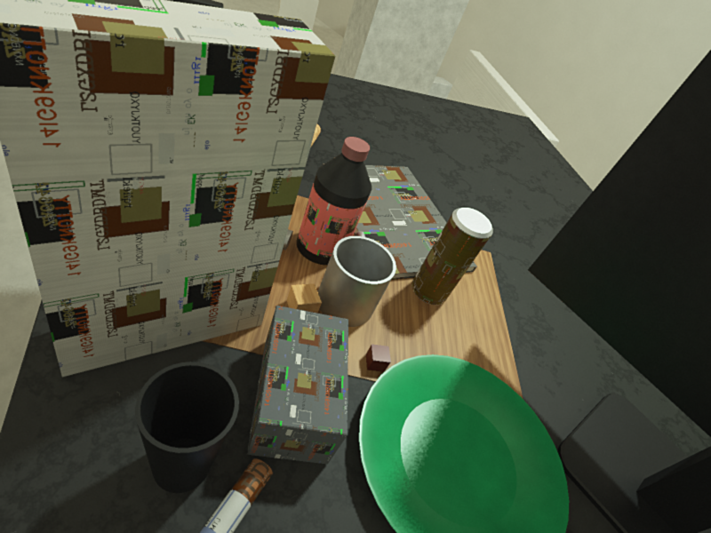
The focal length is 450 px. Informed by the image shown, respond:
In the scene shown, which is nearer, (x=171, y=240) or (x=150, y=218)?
(x=150, y=218)

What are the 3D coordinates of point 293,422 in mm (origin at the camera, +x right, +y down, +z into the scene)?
(-51, 128, 371)

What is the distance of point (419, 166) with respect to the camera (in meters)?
0.87

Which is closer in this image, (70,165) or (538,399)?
(70,165)

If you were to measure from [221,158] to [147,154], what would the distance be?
0.161 ft

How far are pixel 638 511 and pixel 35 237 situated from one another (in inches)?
23.93

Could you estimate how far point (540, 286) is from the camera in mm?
722

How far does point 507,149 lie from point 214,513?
0.96 m

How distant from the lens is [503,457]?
1.577 feet

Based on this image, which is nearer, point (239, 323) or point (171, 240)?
point (171, 240)

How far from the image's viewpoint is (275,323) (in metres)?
0.43

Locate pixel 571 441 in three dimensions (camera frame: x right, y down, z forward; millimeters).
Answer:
(246, 200, 516)

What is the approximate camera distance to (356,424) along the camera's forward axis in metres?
0.46

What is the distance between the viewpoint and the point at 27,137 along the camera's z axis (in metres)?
0.24

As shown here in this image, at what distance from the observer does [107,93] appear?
24.8 cm

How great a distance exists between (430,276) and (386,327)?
0.09 metres

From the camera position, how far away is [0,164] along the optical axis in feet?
5.83
